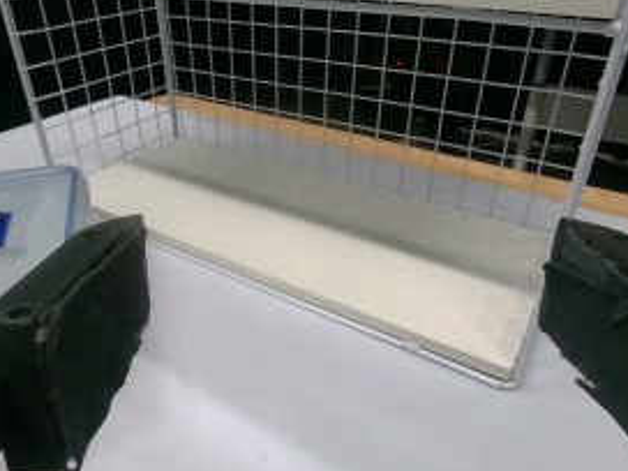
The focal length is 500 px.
Is the surface at <222, 236> or the surface at <105, 259> the nearer one?
[A] the surface at <222, 236>
[B] the surface at <105, 259>
B

Is the surface at <315, 301> or the surface at <162, 435> the nearer one?
[A] the surface at <162, 435>
[B] the surface at <315, 301>
A

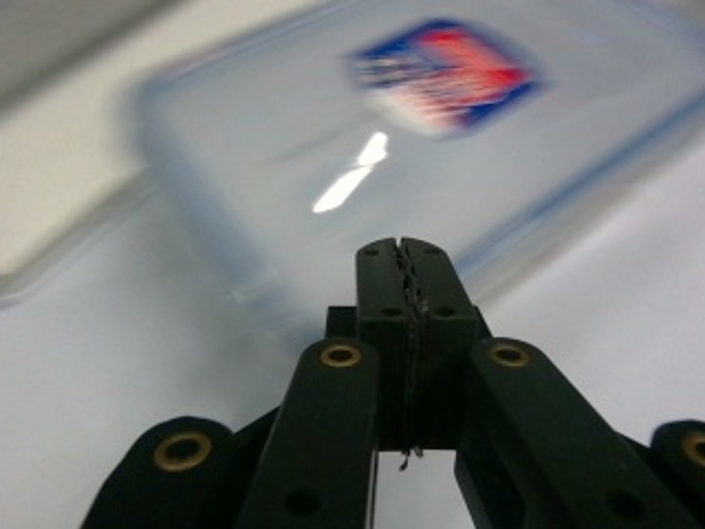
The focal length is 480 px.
Is the surface at <631, 364> or the surface at <454, 236> the nearer one?
[A] the surface at <631, 364>
[B] the surface at <454, 236>
A

Is the surface at <690, 197> or the surface at <628, 316> the nearer one?
[A] the surface at <690, 197>
[B] the surface at <628, 316>
B

